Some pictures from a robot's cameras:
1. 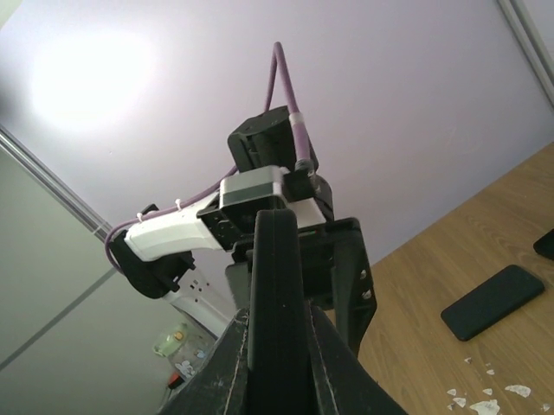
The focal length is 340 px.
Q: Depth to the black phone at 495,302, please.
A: 519 mm.
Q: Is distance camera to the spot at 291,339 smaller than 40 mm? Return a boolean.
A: False
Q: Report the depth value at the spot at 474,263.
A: 618 mm.
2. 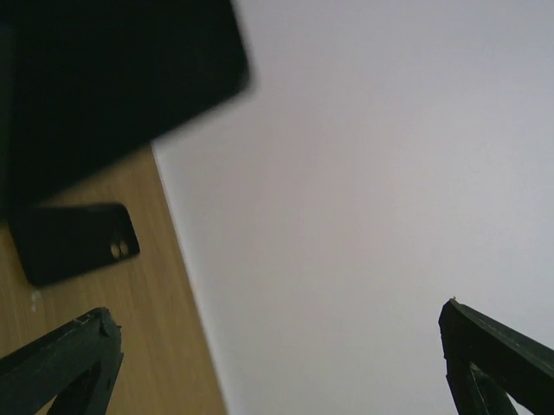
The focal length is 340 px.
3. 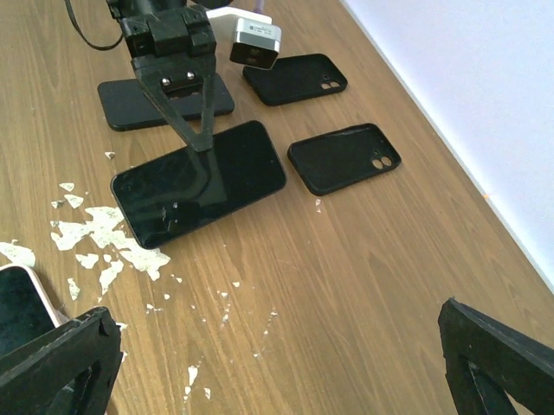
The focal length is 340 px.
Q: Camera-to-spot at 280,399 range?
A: 281 mm.
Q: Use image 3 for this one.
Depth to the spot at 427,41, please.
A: 535 mm.
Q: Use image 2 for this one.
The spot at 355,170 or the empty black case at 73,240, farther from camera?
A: The spot at 355,170.
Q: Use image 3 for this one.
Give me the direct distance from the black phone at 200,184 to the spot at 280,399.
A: 197 mm.
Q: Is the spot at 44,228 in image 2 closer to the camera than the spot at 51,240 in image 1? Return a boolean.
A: True
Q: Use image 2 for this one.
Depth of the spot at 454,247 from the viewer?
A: 467 mm.
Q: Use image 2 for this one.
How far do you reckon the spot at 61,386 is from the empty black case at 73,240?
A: 343 mm.
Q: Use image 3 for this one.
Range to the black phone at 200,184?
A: 303 mm.
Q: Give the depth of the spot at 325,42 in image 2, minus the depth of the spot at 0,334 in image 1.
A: -491 mm.
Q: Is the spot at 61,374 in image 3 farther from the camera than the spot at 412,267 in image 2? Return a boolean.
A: False
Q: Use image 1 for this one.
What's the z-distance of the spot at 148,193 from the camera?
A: 831 mm.
